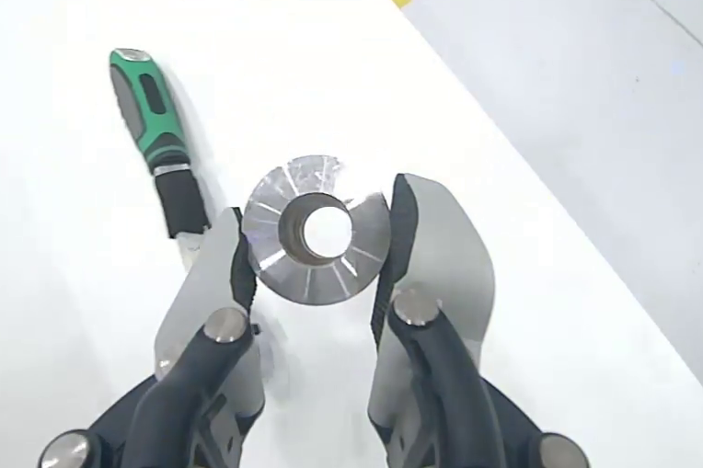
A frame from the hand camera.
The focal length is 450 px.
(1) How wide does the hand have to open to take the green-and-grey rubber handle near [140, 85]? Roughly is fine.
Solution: Around 2 cm across.
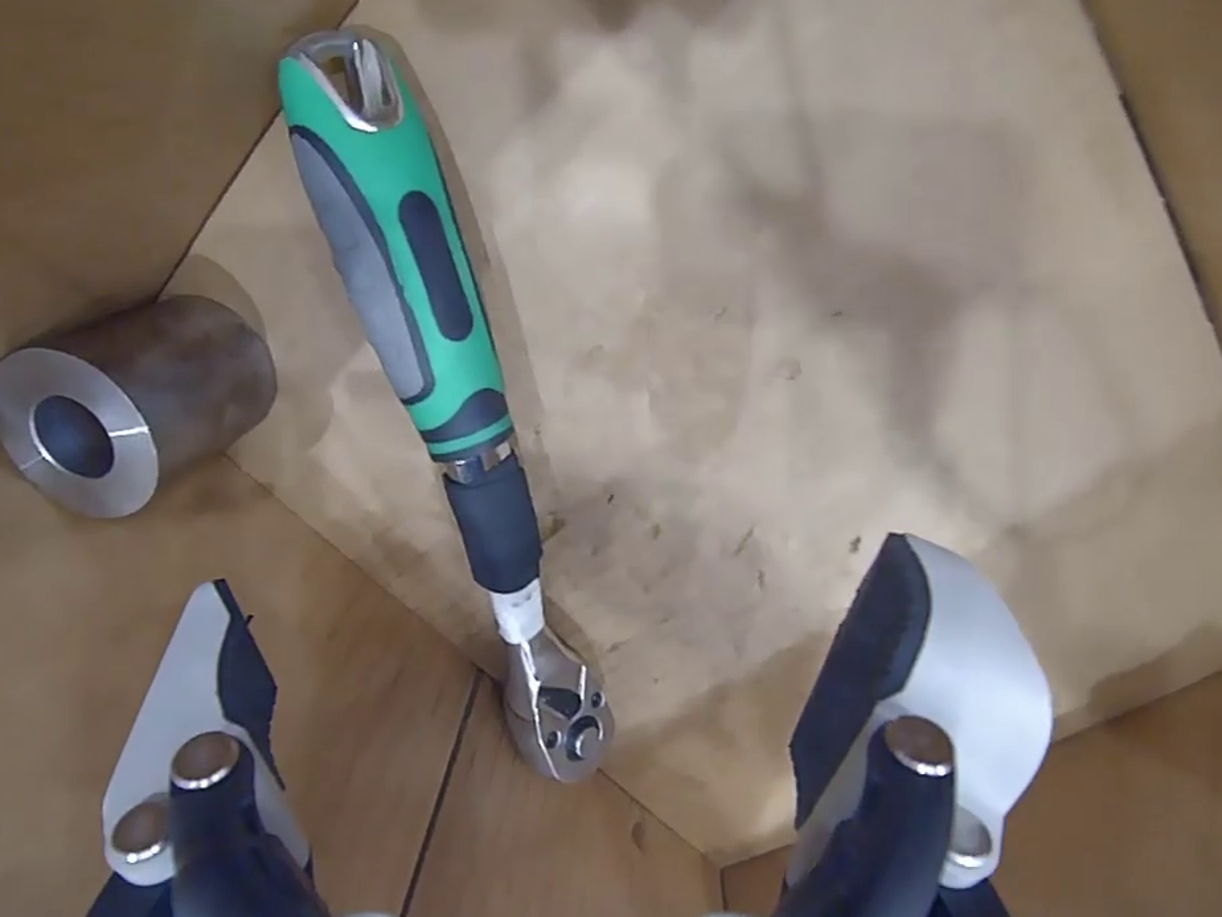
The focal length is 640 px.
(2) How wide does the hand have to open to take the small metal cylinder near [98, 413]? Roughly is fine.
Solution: Around 4 cm across.
